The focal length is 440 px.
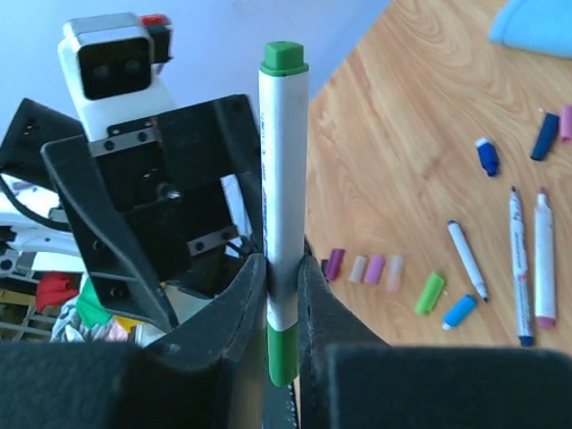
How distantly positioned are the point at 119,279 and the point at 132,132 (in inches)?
3.38

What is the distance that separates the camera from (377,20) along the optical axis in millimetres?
668

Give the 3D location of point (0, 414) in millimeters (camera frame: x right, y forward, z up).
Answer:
(-20, 32, -14)

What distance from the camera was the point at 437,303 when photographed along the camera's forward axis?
1.327ft

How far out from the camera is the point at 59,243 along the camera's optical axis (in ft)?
1.820

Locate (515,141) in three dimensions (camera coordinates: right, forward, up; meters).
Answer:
(0.209, 0.390, 0.067)

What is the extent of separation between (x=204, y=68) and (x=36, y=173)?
513mm

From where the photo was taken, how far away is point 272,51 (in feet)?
0.349

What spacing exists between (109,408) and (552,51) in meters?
0.445

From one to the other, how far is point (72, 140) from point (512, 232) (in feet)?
1.069

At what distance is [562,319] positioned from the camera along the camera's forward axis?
0.309 metres

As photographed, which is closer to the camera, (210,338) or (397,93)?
(210,338)

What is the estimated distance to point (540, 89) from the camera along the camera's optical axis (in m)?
0.385

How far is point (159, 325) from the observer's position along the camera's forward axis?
0.715 ft

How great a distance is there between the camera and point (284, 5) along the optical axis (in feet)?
2.299

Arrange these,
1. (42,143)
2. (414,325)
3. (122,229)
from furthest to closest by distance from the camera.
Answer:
(414,325) > (42,143) > (122,229)

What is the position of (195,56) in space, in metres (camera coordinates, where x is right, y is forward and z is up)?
(-0.152, 0.747, 0.268)

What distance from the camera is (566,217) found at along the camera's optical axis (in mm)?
329

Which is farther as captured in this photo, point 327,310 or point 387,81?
point 387,81

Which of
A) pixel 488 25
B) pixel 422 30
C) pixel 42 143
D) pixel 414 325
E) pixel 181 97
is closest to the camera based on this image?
pixel 42 143

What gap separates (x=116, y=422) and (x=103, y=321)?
44.23 inches

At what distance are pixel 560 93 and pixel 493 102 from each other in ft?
0.220

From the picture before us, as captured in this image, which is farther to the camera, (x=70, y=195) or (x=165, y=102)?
(x=165, y=102)
